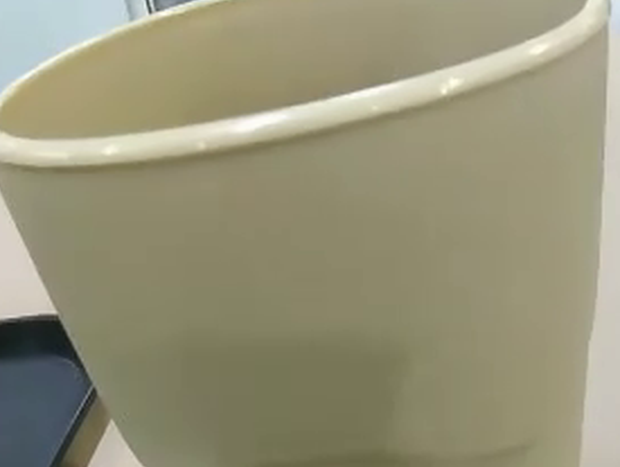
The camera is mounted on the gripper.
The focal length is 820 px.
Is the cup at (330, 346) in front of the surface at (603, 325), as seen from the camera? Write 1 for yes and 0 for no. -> 1
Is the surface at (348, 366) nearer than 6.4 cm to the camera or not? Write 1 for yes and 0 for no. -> 0
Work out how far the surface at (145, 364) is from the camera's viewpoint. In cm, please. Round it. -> I'd say 9 cm.
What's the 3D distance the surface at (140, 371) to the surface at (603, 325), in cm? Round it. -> Looks like 24 cm.
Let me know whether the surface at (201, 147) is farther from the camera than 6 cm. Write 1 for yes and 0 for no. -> 1
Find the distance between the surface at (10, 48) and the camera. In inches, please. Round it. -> Close to 161 in.
